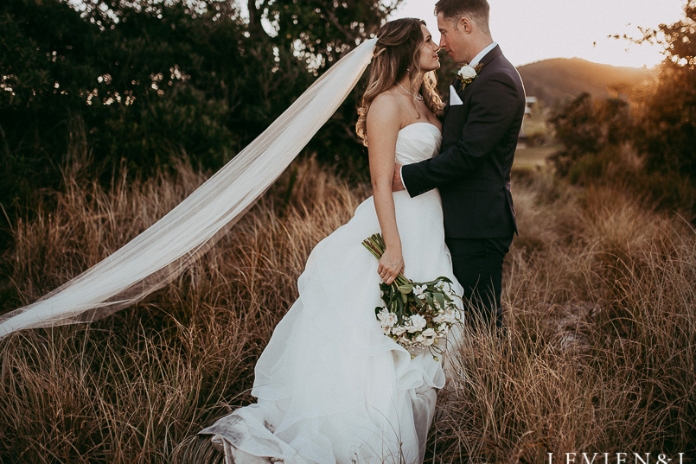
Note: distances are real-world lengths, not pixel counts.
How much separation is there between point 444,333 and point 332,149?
4.85 meters

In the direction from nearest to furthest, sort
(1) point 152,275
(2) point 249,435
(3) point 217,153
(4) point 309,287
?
(2) point 249,435 → (4) point 309,287 → (1) point 152,275 → (3) point 217,153

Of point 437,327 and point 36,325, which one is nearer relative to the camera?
point 437,327

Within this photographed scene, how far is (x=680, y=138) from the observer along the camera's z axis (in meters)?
6.90

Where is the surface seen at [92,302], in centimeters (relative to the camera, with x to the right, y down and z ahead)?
(-184, 51, 324)

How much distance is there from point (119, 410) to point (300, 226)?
2.45 m

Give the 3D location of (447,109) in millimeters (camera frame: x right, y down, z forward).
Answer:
(670, -829, 2990)

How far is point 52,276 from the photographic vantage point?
418cm

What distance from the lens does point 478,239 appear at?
2.84m

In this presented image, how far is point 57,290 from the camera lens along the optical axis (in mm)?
3427

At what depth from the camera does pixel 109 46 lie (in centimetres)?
562

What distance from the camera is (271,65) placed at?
6.24m

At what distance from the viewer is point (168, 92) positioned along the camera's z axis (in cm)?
584

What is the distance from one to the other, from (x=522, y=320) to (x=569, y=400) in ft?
2.83

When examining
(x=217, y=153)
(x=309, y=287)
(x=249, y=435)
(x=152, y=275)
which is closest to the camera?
(x=249, y=435)

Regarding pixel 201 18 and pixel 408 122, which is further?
pixel 201 18

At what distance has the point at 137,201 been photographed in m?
4.84

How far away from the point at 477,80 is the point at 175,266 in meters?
2.75

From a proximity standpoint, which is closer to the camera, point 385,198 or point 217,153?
point 385,198

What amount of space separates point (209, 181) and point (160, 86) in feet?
10.8

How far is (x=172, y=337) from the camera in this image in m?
3.51

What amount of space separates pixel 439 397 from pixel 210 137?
4339mm

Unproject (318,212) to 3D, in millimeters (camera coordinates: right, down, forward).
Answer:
(-334, -231, 5093)
